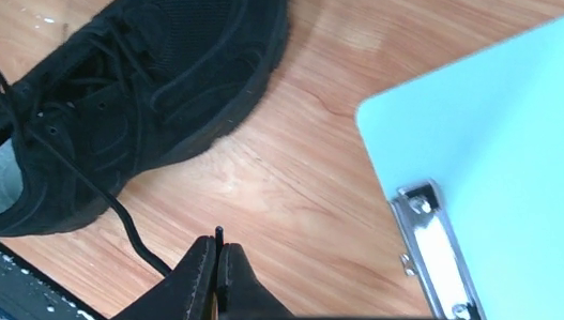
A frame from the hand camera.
Q: How big is the depth gap between the point at (363,206) and the point at (173,315)?
A) 223 mm
B) 151 mm
C) 331 mm
D) 489 mm
A: A) 223 mm
Q: What is the distance between the point at (19,193) and the shoe at (131,77), measured point to point?
A) 191 mm
B) 129 mm
A: B) 129 mm
Q: Find the distance between the point at (173,315) and the point at (379,284).
A) 250 mm
B) 1695 mm
C) 895 mm
D) 473 mm
A: A) 250 mm
Q: Need the farther of the shoe at (131,77) and the point at (329,25) from the camera.
A) the shoe at (131,77)
B) the point at (329,25)
A: B) the point at (329,25)
